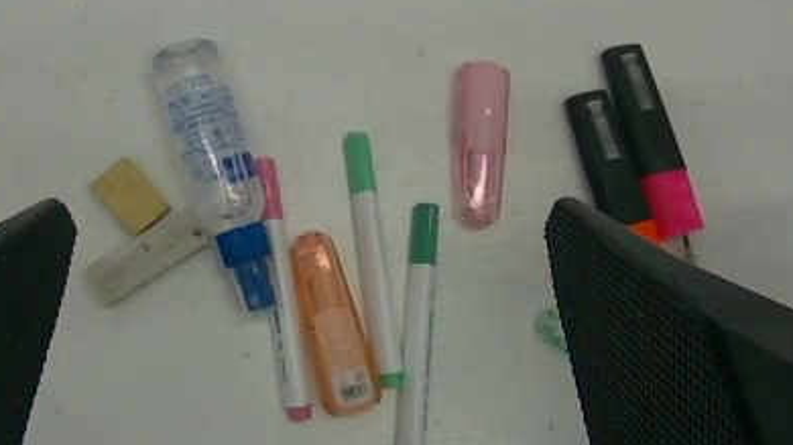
[request] my fingertips and the rounded pink case at pixel (478, 143): how far apart?
(A) 10 inches (B) 38 inches (C) 74 inches (D) 20 inches
[reply] (A)
[request] Moving forward 3.1 inches along where it's aimed, does the hand stay short of the small tan block at pixel (129, 194)?
(A) No (B) Yes
[reply] (B)
[request] How far in front of the tool tip does the orange capsule-shaped case at pixel (336, 326) sit along the gripper's axis, ignoring sideways offset?
(A) 4 inches (B) 2 inches
[reply] (A)
[request] Is the pink-capped pen at pixel (283, 295) inside 4 inches of the manipulator's finger tips?
(A) Yes (B) No
[reply] (B)
[request] Would a 11 inches advance of the TCP along its approach vector fall short of the flat grey block at pixel (145, 255)?
(A) Yes (B) No
[reply] (B)
